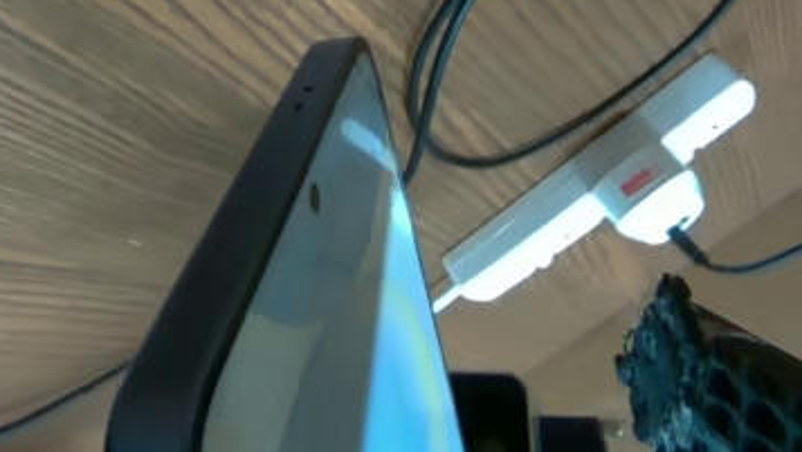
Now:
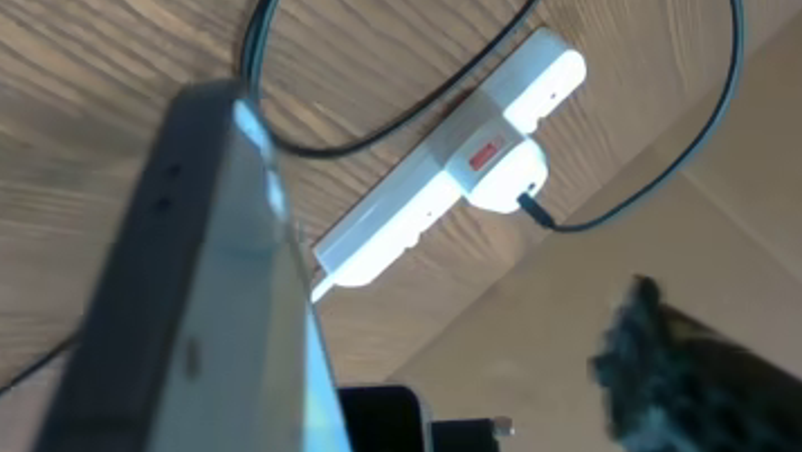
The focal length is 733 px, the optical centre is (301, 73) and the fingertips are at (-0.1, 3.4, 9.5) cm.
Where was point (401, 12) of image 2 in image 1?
[573, 26]
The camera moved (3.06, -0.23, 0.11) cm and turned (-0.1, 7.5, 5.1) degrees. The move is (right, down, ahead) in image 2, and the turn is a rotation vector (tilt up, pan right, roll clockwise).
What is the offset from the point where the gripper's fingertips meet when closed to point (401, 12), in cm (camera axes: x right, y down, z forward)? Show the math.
In image 1: (573, 26)
Lens distortion: small
Without the rotation = (573, 26) rotated by (0.1, -7.5, -5.1) degrees = (463, 8)
Parallax in x = 463 - 401 = 62 px
Pixels from centre = 463 - 301 = 162 px
Depth = (focal length * move right - pixels from centre * move ahead) / parallax = (733 * 3.06 - 162 * 0.11) / 62 = (2242.98 - 17.82) / 62 = 2225.16 / 62 = 35.9 cm
Right of the camera = (x - centre x) * depth / focal length = (401 - 301) * 35.9 / 733 = 4.9 cm
Down from the camera = (y - centre y) * depth / focal length = (12 - 73) * 35.9 / 733 = -3.0 cm
Offset = (right, down, depth) - fingertips = (4.9, -3.0, 35.9) - (-0.1, 3.4, 9.5) = (5.0, -6.4, 26.4) cm
Between the fingers? no
